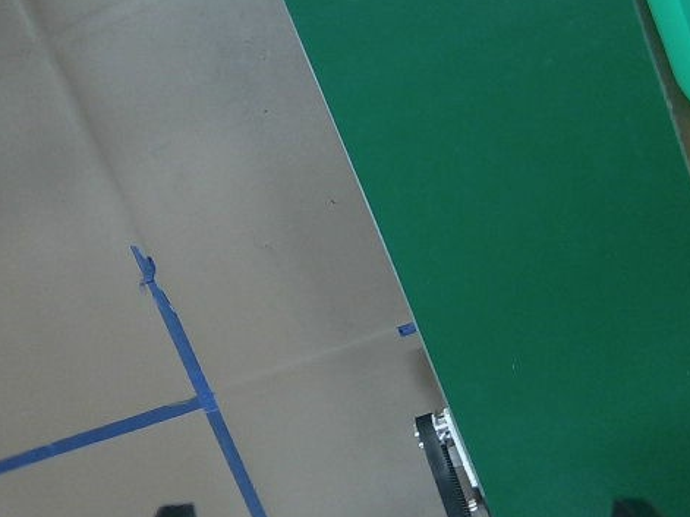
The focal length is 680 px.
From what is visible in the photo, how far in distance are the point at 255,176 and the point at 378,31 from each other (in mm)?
131

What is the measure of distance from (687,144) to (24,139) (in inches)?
15.81

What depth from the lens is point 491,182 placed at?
0.329 m

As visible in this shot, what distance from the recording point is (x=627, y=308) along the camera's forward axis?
332mm

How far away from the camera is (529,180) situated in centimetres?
32.6

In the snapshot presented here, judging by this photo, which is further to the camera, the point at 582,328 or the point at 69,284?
the point at 69,284

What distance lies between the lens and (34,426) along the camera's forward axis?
1.556 ft

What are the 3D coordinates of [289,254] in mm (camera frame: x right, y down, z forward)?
(-35, -3, 423)

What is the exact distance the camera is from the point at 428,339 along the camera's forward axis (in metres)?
0.347

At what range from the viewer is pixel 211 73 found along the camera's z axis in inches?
16.07

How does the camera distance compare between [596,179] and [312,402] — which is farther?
[312,402]

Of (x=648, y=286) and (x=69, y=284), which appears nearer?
(x=648, y=286)

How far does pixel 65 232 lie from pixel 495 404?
0.291m

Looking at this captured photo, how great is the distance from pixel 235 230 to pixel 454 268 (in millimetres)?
153

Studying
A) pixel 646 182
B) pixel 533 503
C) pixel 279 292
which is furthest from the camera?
pixel 279 292

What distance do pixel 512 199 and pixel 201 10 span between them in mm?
216

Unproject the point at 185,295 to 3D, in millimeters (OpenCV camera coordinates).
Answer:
(-103, 24, 439)

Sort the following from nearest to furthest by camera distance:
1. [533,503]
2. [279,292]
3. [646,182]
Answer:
[646,182] → [533,503] → [279,292]

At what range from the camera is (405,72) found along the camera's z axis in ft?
1.062

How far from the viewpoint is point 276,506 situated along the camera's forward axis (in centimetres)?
46.0

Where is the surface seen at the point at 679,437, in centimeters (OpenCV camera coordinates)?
(17.0, 9.1, 34.1)

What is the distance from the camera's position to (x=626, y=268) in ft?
1.077

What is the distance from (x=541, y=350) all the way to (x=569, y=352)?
0.54 inches
